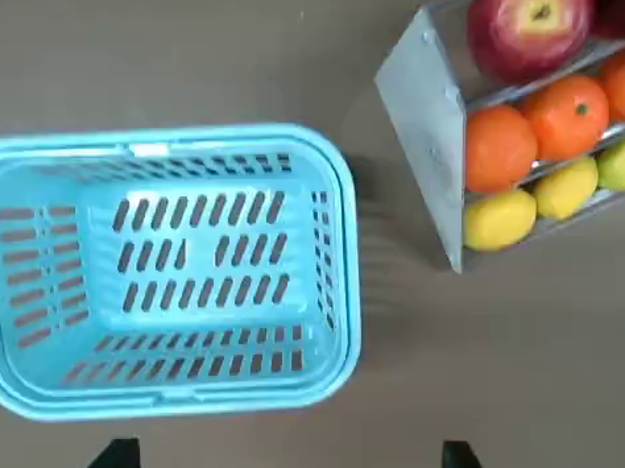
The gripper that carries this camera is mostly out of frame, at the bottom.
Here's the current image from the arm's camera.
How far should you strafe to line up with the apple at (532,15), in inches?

5.4 in to the right

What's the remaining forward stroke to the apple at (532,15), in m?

~0.194 m

